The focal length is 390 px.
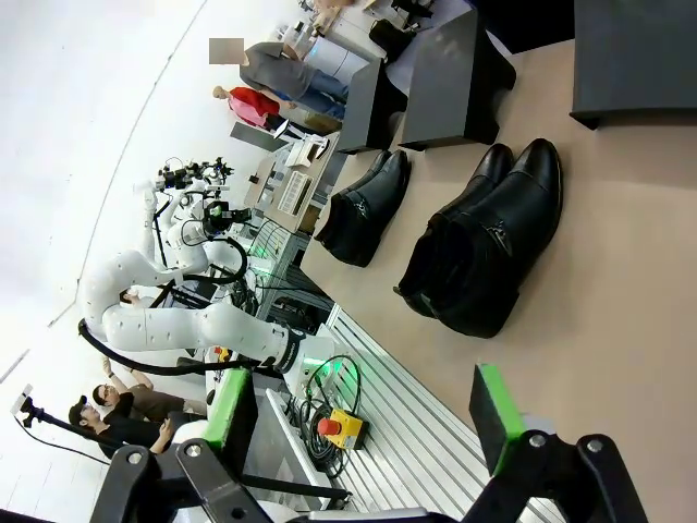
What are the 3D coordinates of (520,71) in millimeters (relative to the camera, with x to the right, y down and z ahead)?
(302, -349, 591)

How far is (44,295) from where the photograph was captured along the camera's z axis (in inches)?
114.08

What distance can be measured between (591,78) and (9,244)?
410.8 centimetres

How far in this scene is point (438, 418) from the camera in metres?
0.679

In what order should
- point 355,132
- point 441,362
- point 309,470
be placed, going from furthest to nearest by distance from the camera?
point 355,132
point 309,470
point 441,362

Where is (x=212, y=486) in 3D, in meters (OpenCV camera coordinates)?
(-0.032, 0.050, 0.078)

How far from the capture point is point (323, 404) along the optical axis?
3.278 ft

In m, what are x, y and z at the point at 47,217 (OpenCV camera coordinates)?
(-2.692, -0.462, 2.767)

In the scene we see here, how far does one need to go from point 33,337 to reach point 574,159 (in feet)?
12.087

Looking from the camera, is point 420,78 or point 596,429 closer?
point 596,429

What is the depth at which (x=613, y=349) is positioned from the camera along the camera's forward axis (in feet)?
1.042

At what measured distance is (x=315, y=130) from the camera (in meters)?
3.248

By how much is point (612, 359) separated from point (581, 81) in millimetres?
313

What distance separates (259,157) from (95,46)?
1885mm

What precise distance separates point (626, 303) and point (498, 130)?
0.390 meters

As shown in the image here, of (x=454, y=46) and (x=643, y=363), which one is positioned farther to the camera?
(x=454, y=46)

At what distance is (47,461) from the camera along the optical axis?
5.343ft

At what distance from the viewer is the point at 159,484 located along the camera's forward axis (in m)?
0.084

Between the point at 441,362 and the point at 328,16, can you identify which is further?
the point at 328,16

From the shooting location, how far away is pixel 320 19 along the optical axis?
2800 millimetres

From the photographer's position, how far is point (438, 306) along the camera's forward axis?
449mm

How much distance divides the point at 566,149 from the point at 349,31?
10.169 feet

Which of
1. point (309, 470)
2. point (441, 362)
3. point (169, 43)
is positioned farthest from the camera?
point (169, 43)
